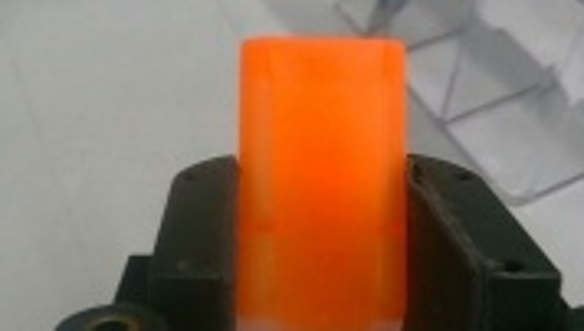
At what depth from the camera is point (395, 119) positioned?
9.8 centimetres

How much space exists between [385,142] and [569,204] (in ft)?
0.585

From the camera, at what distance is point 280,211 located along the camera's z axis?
9.5 cm

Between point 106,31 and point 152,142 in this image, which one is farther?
point 106,31

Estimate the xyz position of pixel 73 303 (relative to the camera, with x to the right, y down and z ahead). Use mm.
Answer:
(-69, 44, 223)

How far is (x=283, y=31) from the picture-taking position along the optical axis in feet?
1.005

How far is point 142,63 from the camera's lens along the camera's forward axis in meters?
0.292

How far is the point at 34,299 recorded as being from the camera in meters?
0.223

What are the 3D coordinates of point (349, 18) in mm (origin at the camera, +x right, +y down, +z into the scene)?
(24, -63, 307)

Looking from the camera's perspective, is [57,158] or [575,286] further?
[57,158]

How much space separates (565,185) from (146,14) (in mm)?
185

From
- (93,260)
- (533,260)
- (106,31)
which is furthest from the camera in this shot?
(106,31)

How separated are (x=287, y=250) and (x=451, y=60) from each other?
16.9cm

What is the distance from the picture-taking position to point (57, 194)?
249 mm

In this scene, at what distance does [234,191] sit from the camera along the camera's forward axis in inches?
3.75

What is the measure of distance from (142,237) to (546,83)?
0.136 m

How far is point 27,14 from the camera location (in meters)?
0.309

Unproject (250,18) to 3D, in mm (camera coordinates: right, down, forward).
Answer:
(-18, -64, 312)

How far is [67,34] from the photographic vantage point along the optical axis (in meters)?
0.302

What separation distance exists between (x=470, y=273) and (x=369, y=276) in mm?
21

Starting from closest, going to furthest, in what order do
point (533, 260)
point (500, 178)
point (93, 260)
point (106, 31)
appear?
point (533, 260) < point (93, 260) < point (500, 178) < point (106, 31)

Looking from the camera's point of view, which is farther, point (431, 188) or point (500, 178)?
point (500, 178)
